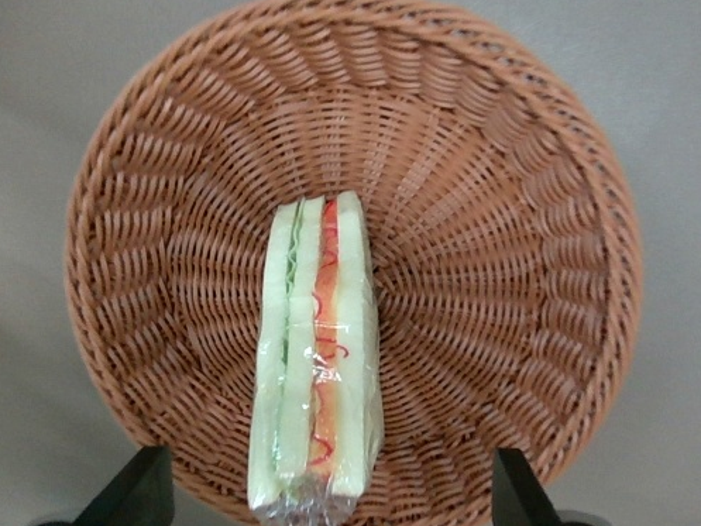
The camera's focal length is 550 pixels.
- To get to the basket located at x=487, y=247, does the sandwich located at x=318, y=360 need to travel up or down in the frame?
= up
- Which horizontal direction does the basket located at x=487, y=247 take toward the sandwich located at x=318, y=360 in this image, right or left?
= left
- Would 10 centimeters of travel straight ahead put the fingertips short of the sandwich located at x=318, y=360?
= No.
